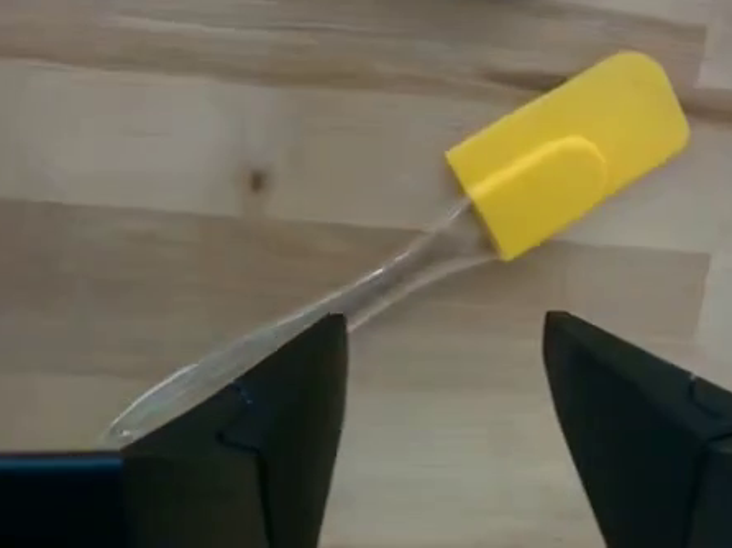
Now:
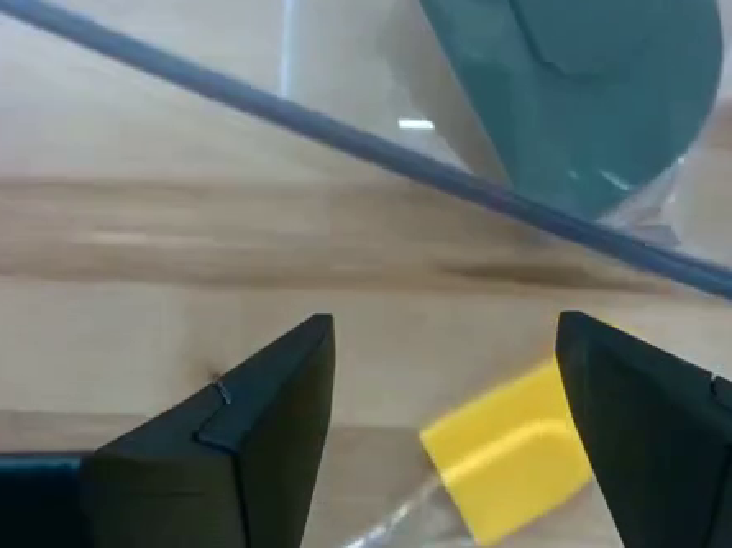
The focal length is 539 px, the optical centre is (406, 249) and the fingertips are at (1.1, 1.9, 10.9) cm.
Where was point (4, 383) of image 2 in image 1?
[41, 175]
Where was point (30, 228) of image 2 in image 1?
[60, 9]
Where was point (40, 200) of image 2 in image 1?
out of view
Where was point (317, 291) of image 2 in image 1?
[365, 92]
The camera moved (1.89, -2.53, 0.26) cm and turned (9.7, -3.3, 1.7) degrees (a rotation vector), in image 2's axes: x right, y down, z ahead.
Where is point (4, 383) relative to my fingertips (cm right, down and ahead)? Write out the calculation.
In image 1: (41, 175)
Lens distortion: small
With the camera's turn undone = (41, 175) rotated by (-9.7, 3.3, -1.7) degrees = (86, 278)
Shift in y = 278 - 383 = -105 px
Pixels from centre = 278 - 249 = 29 px
Depth = (focal length · move down - pixels from centre · move ahead) / shift = (539 · (-2.53) - 29 · 0.26) / (-105) = (-1363.67 - 7.54) / (-105) = -1371.21 / (-105) = 13.1 cm
Right of the camera ≈ -10.0 cm
Down from the camera ≈ 3.3 cm
From the fingertips = (right, down, depth) - fingertips = (-10.0, 3.3, 13.1) - (1.1, 1.9, 10.9) = (-11.1, 1.4, 2.2) cm
Between the fingers? no
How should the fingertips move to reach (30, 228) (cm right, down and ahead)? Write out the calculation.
In image 1: (60, 9)
Lens distortion: small
With the camera's turn undone = (60, 9) rotated by (-9.7, 3.3, -1.7) degrees = (115, 126)
Shift in y = 126 - 228 = -102 px
Pixels from centre = 126 - 249 = -123 px
Depth = (focal length · move down - pixels from centre · move ahead) / shift = (539 · (-2.53) - (-123) · 0.26) / (-102) = (-1363.67 - (-31.98)) / (-102) = -1331.69 / (-102) = 13.1 cm
Right of the camera = (x - centre x) · depth / focal length = (30 - 406) · 13.1 / 539 = -9.1 cm
Down from the camera = (y - centre y) · depth / focal length = (228 - 249) · 13.1 / 539 = -0.5 cm
From the fingertips = (right, down, depth) - fingertips = (-9.1, -0.5, 13.1) - (1.1, 1.9, 10.9) = (-10.2, -2.4, 2.2) cm
Between the fingers? no
